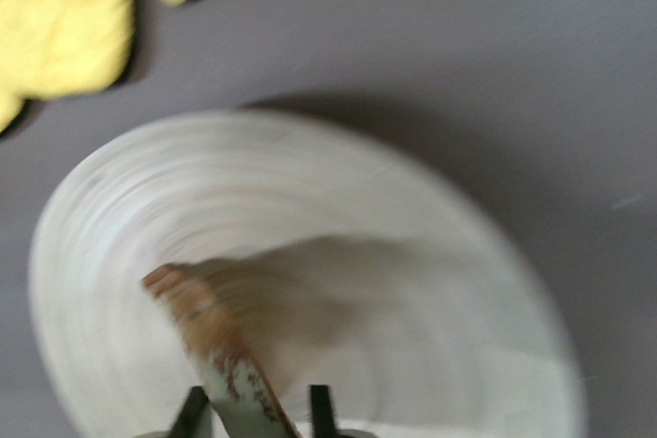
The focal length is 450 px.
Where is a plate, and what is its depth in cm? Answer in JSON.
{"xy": [369, 281], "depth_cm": 23.6}
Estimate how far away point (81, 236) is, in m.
0.26
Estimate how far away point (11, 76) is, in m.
0.25
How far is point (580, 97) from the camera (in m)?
0.17
